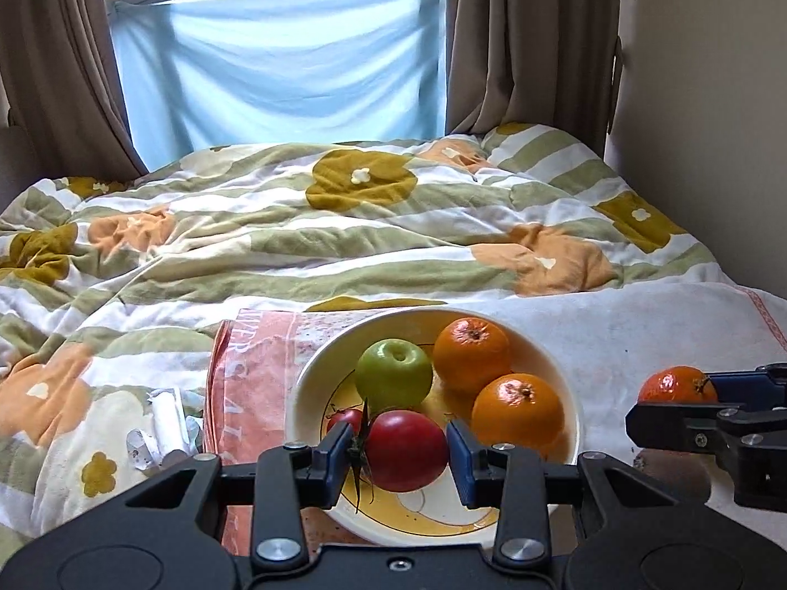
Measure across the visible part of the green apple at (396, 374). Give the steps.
True size ≈ 5.3 cm
Endpoints: (355, 384), (432, 366)
Size in the image = sqrt((432 - 355)^2 + (384 - 366)^2) = 79 px
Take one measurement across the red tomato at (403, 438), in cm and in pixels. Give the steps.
True size ≈ 2.9 cm
Endpoints: (396, 410), (416, 489)
Size in the image = sqrt((416 - 396)^2 + (489 - 410)^2) = 81 px
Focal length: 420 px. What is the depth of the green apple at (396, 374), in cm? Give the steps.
Distance from the camera = focal length * true size / size in the image = 420 * 5.3 / 79 = 28.2 cm
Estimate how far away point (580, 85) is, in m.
1.177
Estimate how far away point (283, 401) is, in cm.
31.2
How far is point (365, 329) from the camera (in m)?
0.324
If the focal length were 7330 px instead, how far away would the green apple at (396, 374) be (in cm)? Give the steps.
Distance from the camera = focal length * true size / size in the image = 7330 * 5.3 / 79 = 491.8 cm
